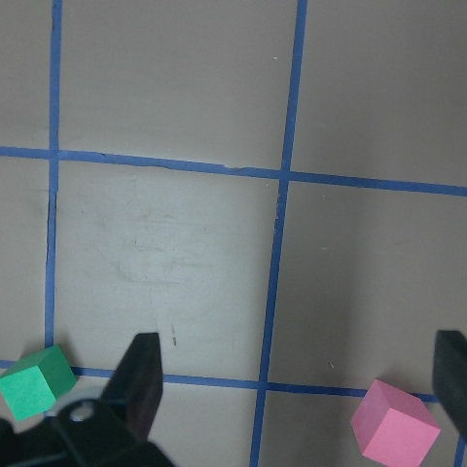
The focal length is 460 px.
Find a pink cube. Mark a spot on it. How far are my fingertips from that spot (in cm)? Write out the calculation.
Where the fingertips would meet: at (296, 342), depth ≈ 15.9 cm
Pink cube: at (395, 428), depth ≈ 46.1 cm
Forward = object depth - fingertip depth = 46.1 - 15.9 = 30.2 cm
Right of the fingertips ≈ 12.2 cm
Down from the fingertips ≈ 16.1 cm
Distance = √(forward² + right² + down²) = √(30.2² + 12.2² + 16.1²) = 36.3 cm
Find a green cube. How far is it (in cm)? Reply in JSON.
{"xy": [40, 377], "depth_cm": 45.0}
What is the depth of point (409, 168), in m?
0.473
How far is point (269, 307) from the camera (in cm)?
49.3
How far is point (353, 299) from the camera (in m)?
0.494
